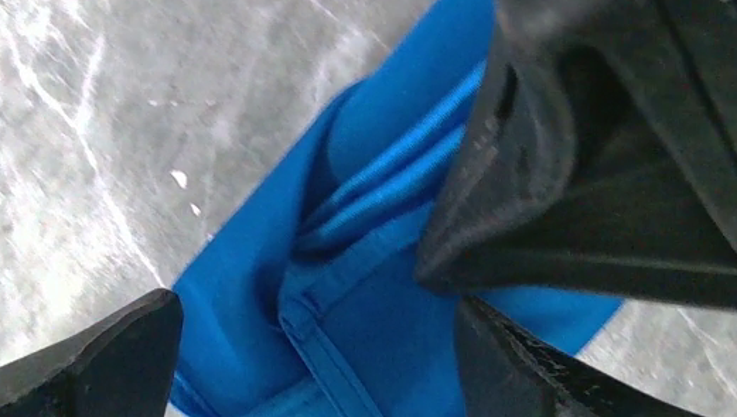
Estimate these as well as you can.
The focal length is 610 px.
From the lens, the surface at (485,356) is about 11.7 centimetres away.
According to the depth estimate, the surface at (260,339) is 15.5 centimetres from the camera.
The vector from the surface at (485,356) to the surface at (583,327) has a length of 5.4 centimetres.
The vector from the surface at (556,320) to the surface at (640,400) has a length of 7.5 centimetres.
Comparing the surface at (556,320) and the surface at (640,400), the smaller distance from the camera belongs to the surface at (640,400).
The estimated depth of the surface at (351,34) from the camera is 17.7 centimetres.
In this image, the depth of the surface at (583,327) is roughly 15.9 centimetres.
